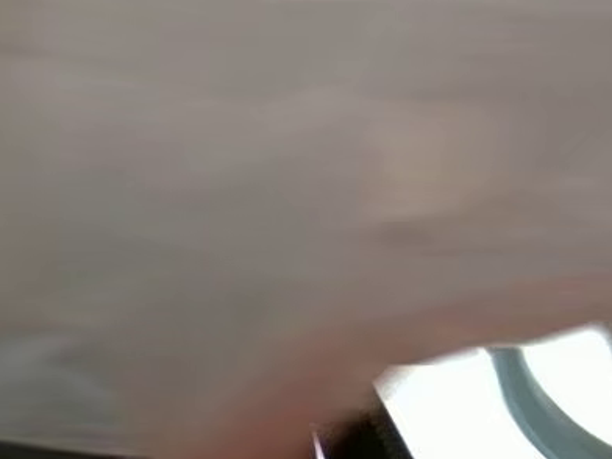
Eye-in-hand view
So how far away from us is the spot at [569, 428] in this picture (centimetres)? I'd estimate 46.8 centimetres.
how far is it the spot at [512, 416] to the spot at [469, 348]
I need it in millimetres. Just about 50 millimetres.
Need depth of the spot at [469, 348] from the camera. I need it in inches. Estimated at 17.2 inches.
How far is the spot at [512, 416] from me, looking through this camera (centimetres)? 46.5 centimetres from the camera.
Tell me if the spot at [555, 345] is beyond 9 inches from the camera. Yes
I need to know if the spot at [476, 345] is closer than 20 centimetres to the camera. No
